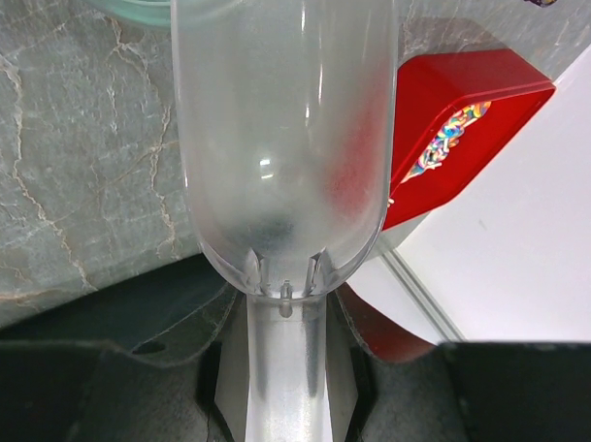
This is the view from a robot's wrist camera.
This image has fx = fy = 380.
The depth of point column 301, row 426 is 12 cm.
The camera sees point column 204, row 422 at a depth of 6 cm.
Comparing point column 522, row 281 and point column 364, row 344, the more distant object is point column 522, row 281.
